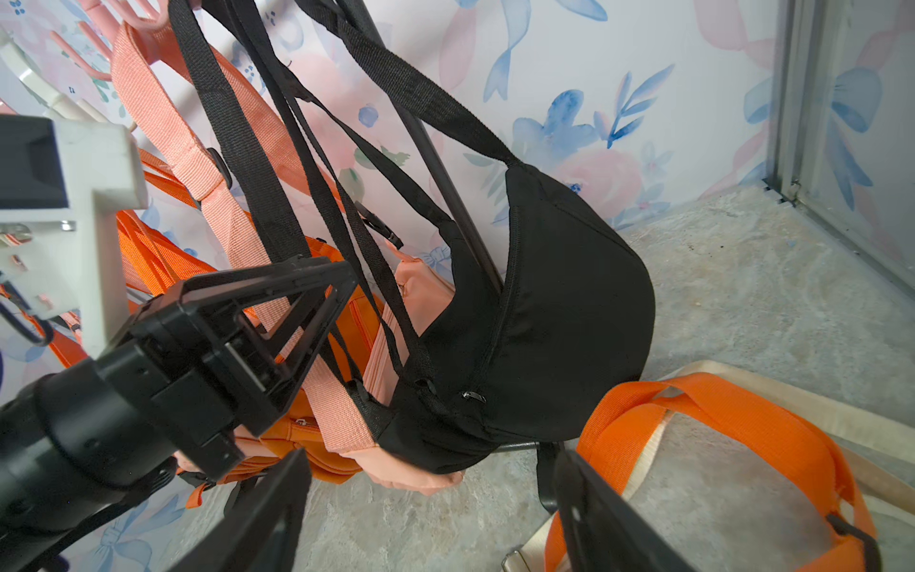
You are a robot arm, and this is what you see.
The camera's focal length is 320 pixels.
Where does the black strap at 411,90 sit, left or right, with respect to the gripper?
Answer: Left
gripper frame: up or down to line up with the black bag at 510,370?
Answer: Down
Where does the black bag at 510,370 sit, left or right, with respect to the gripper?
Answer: Right
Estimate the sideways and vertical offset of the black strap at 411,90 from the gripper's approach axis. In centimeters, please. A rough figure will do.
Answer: 2 centimeters left, then 10 centimeters up
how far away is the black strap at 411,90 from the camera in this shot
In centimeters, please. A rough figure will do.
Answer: 22 centimeters
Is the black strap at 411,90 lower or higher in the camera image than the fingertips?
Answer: Higher
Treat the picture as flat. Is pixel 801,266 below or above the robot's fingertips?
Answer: Above
